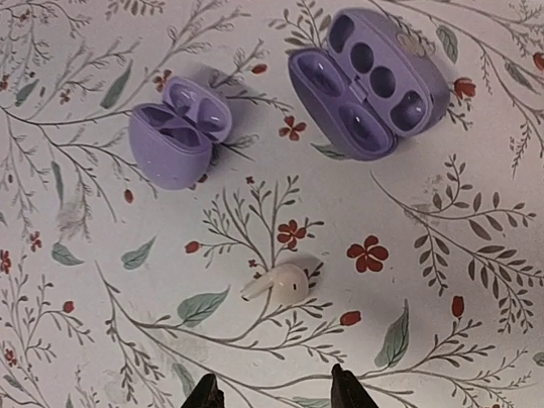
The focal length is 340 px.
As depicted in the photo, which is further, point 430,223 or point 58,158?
point 58,158

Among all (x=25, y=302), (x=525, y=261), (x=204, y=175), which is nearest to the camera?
(x=525, y=261)

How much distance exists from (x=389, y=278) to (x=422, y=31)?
12.4cm

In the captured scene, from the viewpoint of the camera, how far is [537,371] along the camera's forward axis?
0.383 feet

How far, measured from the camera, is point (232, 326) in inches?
6.19

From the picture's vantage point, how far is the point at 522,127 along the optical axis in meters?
0.13

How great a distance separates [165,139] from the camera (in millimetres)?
142

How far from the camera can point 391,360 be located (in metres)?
0.14

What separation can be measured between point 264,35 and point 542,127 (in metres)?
0.15

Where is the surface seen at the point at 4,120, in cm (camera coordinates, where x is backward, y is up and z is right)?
(-22.7, 7.3, -22.9)

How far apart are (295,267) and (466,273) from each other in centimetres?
7.8

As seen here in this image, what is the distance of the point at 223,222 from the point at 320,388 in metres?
0.09

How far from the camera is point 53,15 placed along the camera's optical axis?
22.9 cm

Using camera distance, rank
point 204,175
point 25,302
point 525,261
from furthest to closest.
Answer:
point 25,302, point 204,175, point 525,261

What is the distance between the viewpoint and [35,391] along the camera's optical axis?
0.19 meters

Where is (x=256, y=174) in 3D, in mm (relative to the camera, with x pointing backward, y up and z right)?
(-163, 14, -7)

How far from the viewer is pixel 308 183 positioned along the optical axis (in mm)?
156

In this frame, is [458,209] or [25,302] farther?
[25,302]

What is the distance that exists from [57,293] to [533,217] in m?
0.27

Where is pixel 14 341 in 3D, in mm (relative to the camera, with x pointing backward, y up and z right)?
(-198, -104, -198)

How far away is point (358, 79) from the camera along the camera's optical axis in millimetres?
141

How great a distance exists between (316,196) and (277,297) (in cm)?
4.9

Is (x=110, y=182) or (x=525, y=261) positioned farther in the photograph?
(x=110, y=182)
